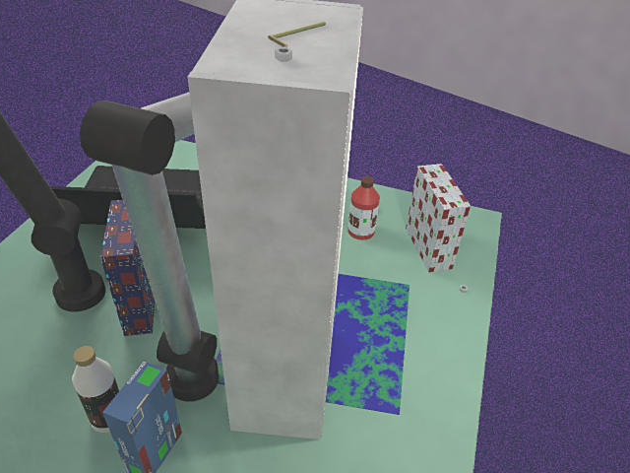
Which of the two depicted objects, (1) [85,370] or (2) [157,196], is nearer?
(2) [157,196]

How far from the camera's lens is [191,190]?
148.4 cm

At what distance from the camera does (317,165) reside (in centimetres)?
59.4

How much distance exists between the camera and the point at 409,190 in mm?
2780

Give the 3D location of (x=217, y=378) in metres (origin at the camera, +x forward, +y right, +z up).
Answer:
(1.043, -0.183, -0.266)

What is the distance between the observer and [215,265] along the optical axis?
71.3 cm

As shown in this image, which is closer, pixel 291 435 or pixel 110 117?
pixel 110 117

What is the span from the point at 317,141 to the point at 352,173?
2313 millimetres

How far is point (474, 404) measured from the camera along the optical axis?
3.420 ft

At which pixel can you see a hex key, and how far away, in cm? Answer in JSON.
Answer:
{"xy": [291, 32], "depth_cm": 63.4}

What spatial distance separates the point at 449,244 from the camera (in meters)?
1.25

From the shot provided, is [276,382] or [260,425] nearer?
[276,382]

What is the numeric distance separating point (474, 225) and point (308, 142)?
0.97 meters

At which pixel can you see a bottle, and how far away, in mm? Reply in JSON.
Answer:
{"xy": [94, 385], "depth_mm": 894}

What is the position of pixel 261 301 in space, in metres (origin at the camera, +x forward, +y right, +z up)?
(0.750, -0.072, -0.087)

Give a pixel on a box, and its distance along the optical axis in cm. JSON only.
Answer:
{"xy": [144, 420], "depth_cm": 83.4}

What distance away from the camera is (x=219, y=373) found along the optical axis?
3.524 feet

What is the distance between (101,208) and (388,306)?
686 mm

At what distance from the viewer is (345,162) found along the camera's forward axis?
59.5 centimetres

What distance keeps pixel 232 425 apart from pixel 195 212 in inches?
20.07
